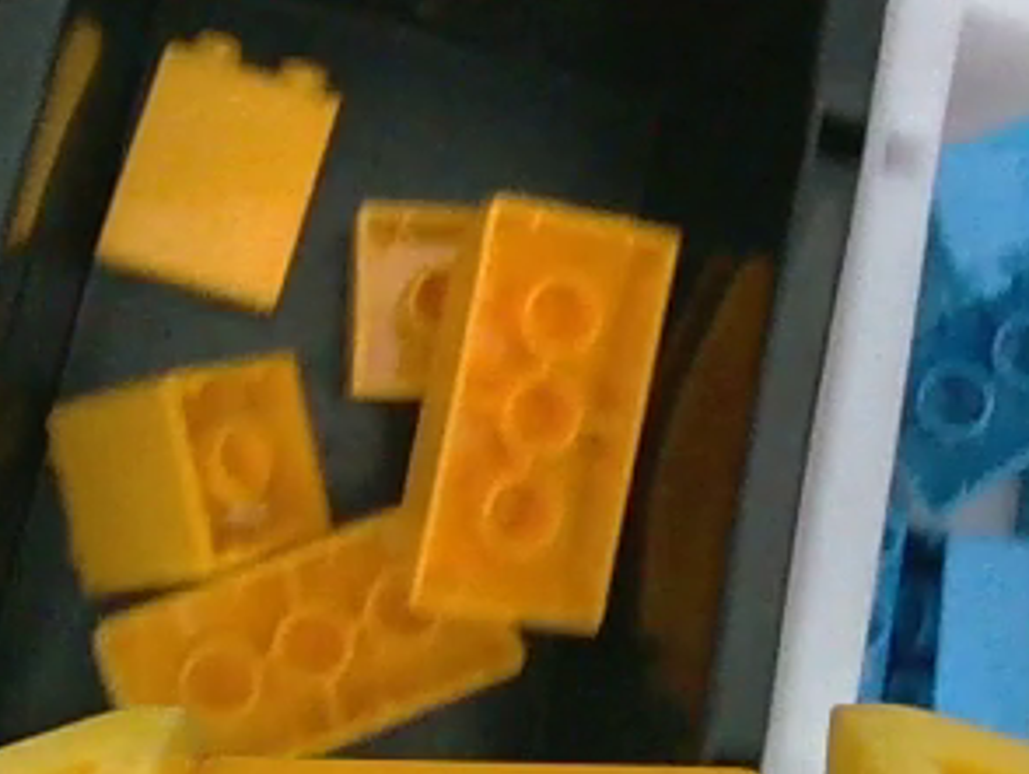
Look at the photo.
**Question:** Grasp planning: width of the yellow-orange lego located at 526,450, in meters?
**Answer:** 0.033 meters

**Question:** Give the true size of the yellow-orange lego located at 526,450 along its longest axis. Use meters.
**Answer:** 0.064 meters

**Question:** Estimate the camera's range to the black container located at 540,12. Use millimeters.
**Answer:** 235 millimeters

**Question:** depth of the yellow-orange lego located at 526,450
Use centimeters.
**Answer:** 21.2 centimeters

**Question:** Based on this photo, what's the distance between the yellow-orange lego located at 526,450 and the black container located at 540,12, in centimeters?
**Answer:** 7.5 centimeters

